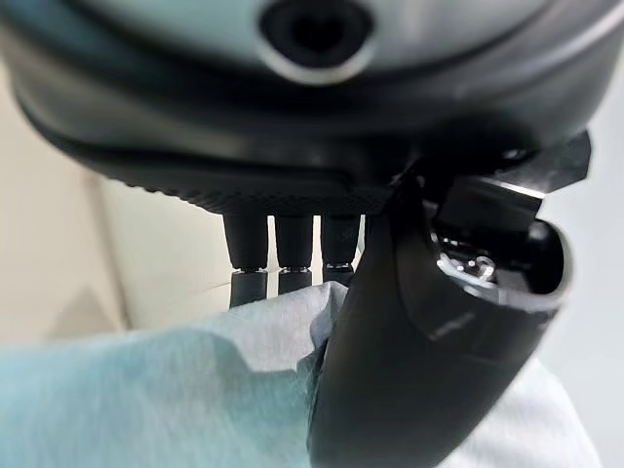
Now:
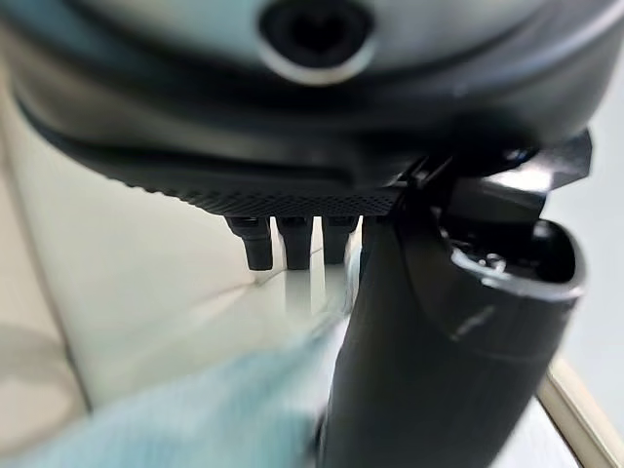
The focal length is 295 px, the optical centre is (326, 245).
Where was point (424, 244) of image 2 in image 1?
on the gripper
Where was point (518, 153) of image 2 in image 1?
on the gripper
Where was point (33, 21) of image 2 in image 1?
on the gripper
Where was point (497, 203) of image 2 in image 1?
on the gripper
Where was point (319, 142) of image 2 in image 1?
on the gripper
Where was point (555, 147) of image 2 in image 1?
on the gripper
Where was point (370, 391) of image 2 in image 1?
on the gripper
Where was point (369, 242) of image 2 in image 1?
on the gripper
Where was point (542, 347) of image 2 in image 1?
on the gripper
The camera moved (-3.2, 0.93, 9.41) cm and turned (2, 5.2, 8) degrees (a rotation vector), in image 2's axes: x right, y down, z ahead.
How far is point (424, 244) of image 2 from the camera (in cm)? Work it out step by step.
Match in image 1: it moves with the camera, so can't triangulate
Depth by eye ≈ 6.8 cm
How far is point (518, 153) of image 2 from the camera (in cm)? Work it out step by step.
Match in image 1: it moves with the camera, so can't triangulate
Depth by eye ≈ 6.3 cm
